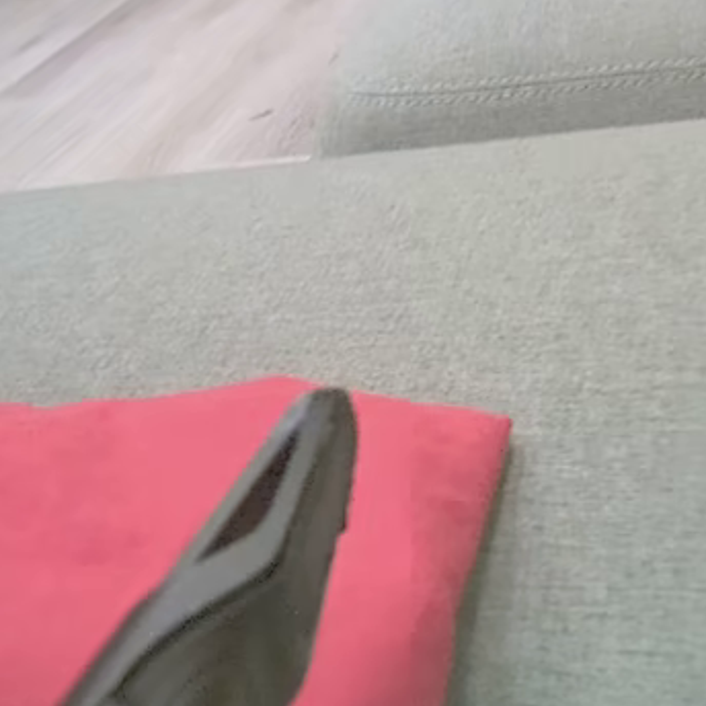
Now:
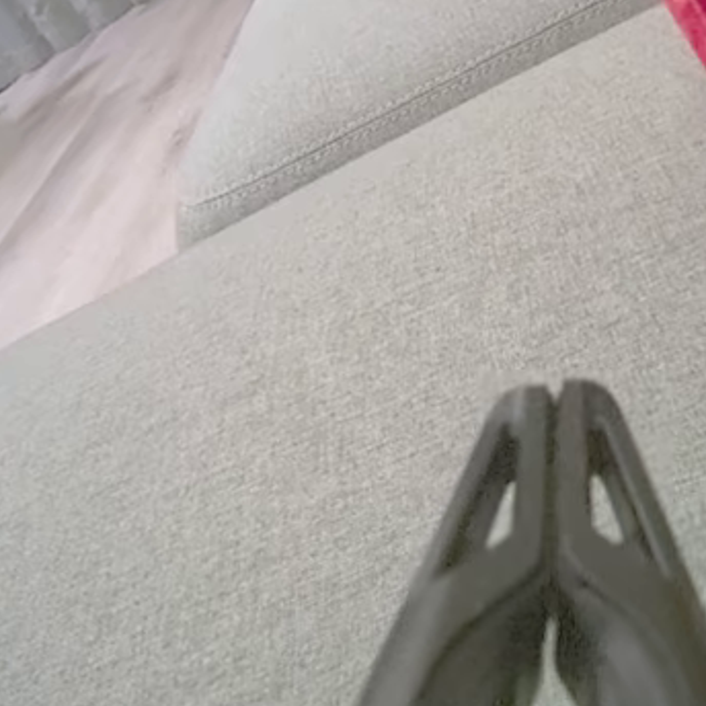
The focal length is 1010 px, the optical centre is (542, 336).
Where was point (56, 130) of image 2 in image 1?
out of view
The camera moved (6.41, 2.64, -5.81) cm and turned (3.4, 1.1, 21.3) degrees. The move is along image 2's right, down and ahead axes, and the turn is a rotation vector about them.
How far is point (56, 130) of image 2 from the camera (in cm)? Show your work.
In image 1: out of view, so can't triangulate
Depth ~ 268.1 cm
